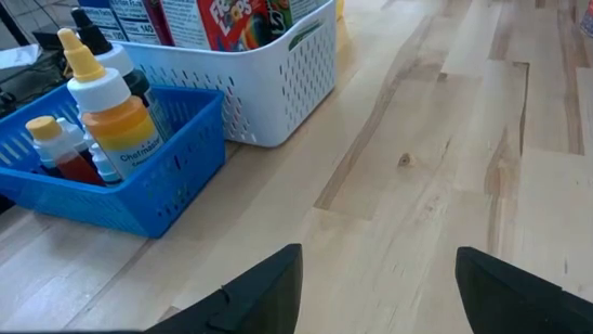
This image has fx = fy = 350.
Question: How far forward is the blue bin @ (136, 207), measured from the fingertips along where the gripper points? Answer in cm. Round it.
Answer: Around 10 centimetres.

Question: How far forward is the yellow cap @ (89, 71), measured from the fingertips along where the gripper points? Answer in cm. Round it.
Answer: Around 10 centimetres.

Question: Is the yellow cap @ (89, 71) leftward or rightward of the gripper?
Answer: Left.

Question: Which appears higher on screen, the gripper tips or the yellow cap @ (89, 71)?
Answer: The yellow cap @ (89, 71).

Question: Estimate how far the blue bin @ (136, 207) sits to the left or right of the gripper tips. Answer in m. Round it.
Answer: 0.14 metres left.

